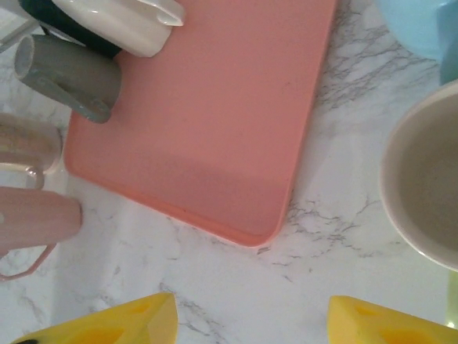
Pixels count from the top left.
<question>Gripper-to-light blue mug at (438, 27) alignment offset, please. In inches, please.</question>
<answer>3 inches right and 3 inches up.</answer>
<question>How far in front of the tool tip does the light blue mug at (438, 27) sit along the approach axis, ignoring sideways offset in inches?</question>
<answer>4 inches.</answer>
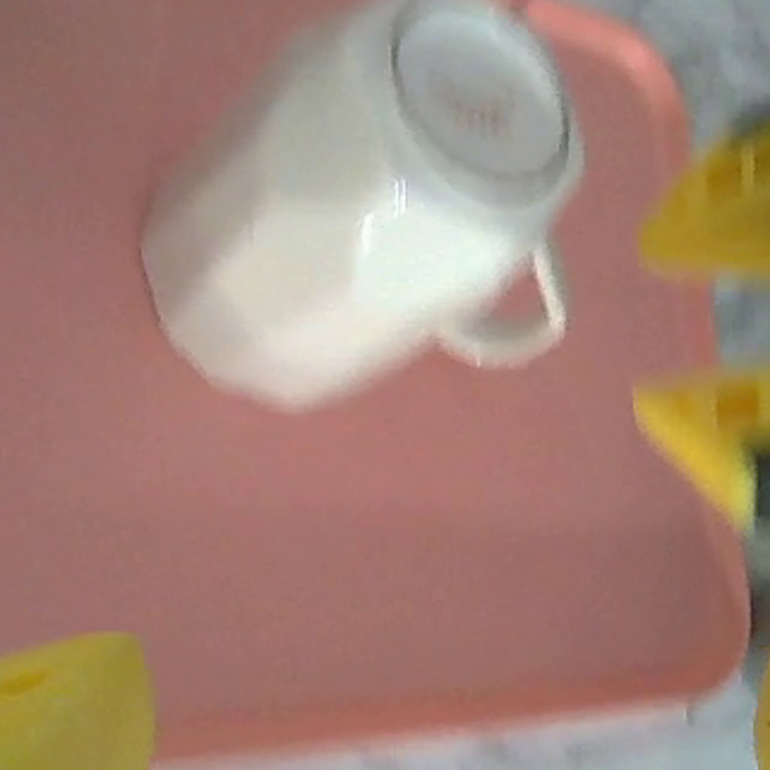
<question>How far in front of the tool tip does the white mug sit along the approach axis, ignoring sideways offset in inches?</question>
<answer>5 inches.</answer>
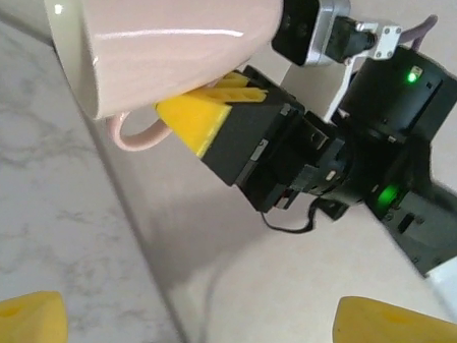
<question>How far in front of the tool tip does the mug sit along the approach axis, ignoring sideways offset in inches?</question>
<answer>4 inches.</answer>
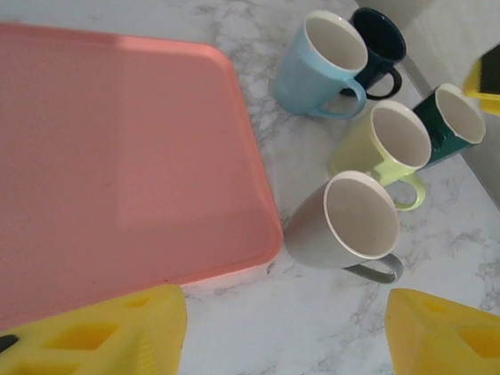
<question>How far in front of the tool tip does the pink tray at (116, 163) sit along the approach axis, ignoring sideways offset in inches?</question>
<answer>9 inches.</answer>
